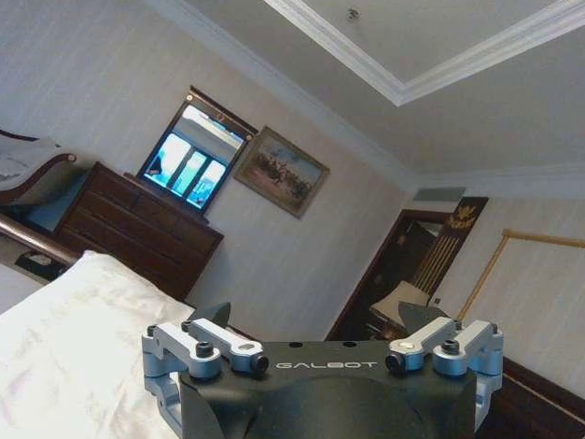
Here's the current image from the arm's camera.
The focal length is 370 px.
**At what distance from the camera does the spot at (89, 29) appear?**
around 10.4 feet

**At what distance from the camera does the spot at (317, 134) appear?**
around 12.3 feet

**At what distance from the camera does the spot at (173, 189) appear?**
around 11.2 feet

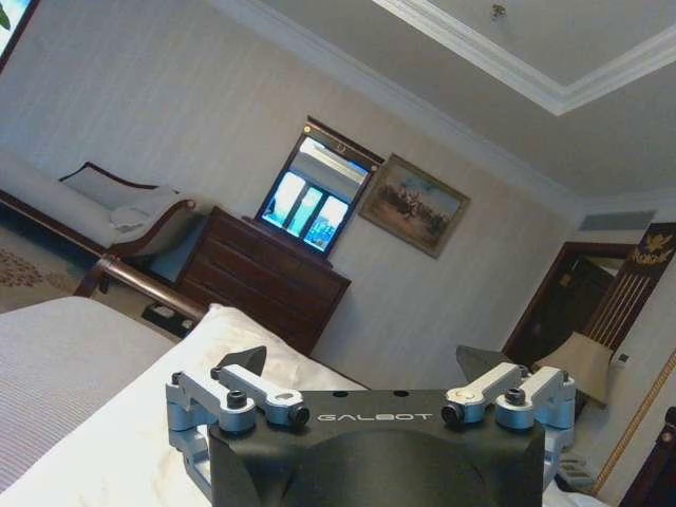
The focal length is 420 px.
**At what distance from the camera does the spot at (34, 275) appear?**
around 8.0 feet

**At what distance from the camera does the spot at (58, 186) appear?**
around 9.8 feet

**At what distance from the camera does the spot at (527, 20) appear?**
around 7.2 feet

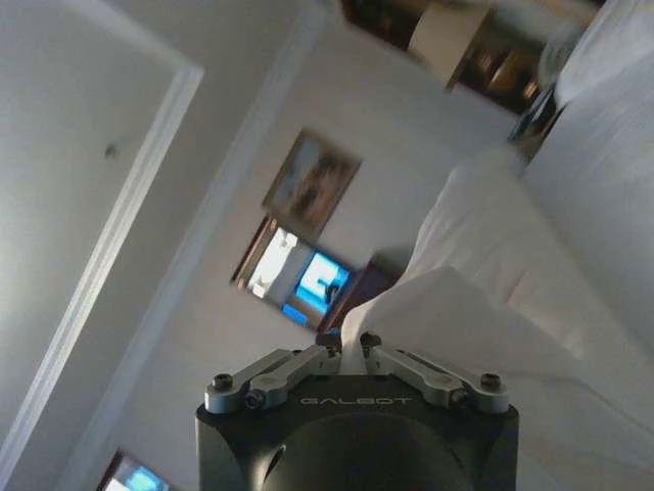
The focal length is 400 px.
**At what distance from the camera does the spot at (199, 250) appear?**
around 12.6 feet

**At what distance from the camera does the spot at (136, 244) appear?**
around 10.1 feet

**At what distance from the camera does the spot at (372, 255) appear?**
around 11.6 feet

